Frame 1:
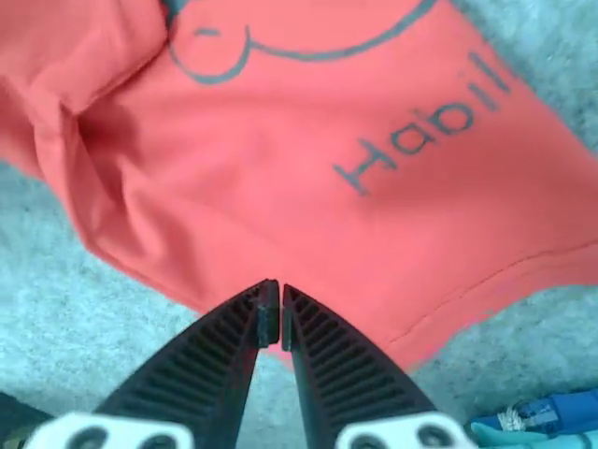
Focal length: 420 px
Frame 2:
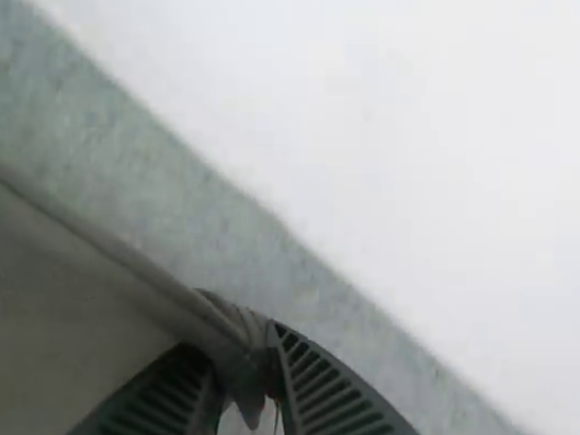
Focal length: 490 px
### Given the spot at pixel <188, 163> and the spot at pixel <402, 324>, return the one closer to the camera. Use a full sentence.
Depth-wise, of the spot at pixel <188, 163> and the spot at pixel <402, 324>, the nearer is the spot at pixel <188, 163>.

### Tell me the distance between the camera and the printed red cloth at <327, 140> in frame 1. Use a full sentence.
The photo places the printed red cloth at <327, 140> in frame 1 at a depth of 5.9 in.

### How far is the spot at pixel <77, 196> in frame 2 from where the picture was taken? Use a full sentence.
Relative to the camera, the spot at pixel <77, 196> in frame 2 sits at a depth of 11.4 in.

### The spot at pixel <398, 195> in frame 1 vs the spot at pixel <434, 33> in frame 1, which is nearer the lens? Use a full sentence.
Between the spot at pixel <398, 195> in frame 1 and the spot at pixel <434, 33> in frame 1, the one more in the foreground is the spot at pixel <434, 33> in frame 1.

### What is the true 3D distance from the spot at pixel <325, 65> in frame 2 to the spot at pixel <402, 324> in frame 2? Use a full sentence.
The distance separating the spot at pixel <325, 65> in frame 2 and the spot at pixel <402, 324> in frame 2 is roughly 9.1 in.

